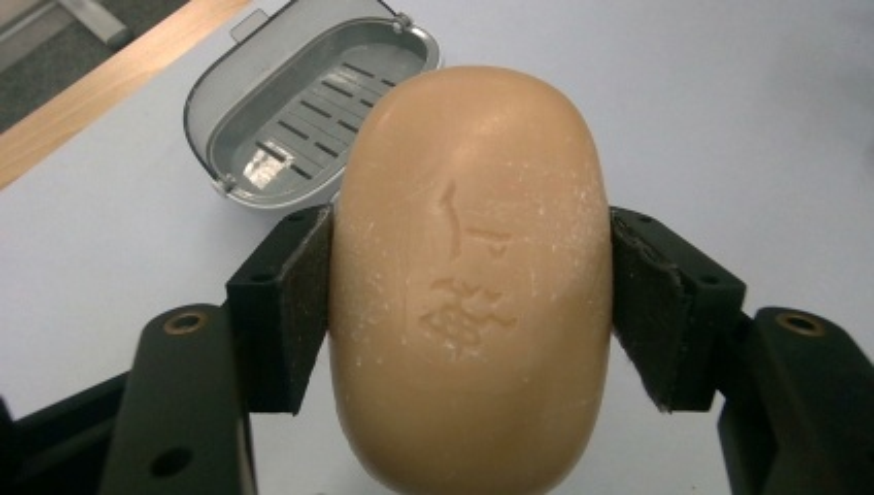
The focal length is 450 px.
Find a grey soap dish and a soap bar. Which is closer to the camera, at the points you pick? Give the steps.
Grey soap dish: pixel (283, 97), depth ≈ 24.0 cm
Soap bar: pixel (471, 273), depth ≈ 8.2 cm
Depths: 8.2 < 24.0
Closer to the camera: soap bar
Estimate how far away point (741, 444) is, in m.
0.069
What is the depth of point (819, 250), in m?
0.230
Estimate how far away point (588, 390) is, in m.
0.086
